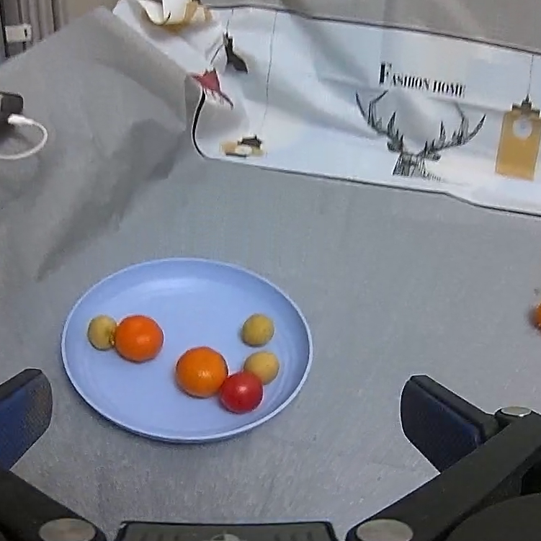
Question: In photo terms, if a rope tied to the small yellow-green fruit @ (x=101, y=331) is pulled leftwards, does the small yellow-green fruit @ (x=101, y=331) move toward the centre or away from the centre?
Answer: away from the centre

Question: Which way would a fan aimed from the red tomato @ (x=241, y=392) at the small yellow-green fruit @ (x=101, y=331) push the air, left or right as seen by the camera?
Answer: left

